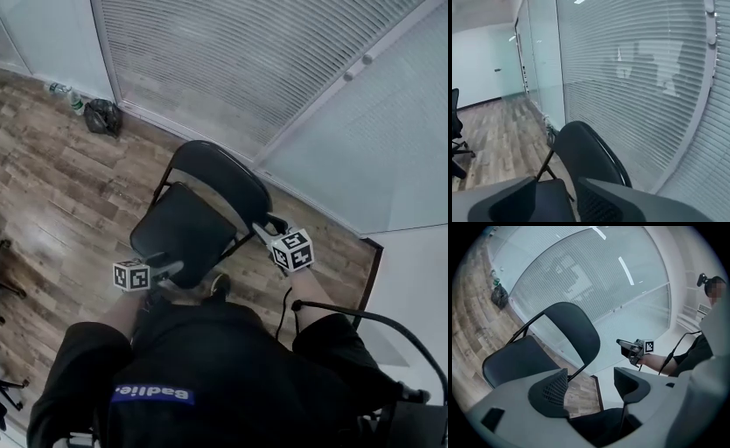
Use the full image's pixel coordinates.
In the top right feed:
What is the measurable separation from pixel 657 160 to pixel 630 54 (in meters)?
0.568

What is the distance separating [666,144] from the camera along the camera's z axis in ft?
1.725

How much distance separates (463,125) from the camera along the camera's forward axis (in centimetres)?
173.2

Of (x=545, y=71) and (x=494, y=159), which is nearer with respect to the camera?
(x=494, y=159)

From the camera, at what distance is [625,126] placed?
721mm

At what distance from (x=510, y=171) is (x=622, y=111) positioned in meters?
1.258

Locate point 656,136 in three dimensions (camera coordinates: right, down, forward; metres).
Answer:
(0.335, 0.120, 0.568)

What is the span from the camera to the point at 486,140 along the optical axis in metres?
1.358

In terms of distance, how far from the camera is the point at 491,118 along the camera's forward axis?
6.992 ft

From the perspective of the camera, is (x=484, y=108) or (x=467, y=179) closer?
(x=467, y=179)

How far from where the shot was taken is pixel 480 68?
9.122ft

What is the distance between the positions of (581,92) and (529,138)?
3.714ft

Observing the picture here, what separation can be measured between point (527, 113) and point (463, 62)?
3385 mm

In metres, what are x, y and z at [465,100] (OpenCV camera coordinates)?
(-4.552, -0.540, 2.673)

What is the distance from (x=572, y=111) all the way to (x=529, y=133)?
0.952 metres

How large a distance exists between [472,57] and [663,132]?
5.166 m

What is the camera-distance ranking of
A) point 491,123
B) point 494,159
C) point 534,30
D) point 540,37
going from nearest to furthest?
point 494,159, point 540,37, point 534,30, point 491,123

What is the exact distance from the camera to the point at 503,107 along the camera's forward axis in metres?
2.820

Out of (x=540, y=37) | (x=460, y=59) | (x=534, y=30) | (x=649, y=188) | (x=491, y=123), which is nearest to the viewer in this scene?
(x=649, y=188)

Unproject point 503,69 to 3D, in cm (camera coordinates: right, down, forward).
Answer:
(-306.3, -160.8, 330.3)

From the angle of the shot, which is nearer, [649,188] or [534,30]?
[649,188]

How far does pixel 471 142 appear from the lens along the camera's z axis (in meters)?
1.259

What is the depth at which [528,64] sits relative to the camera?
2385mm
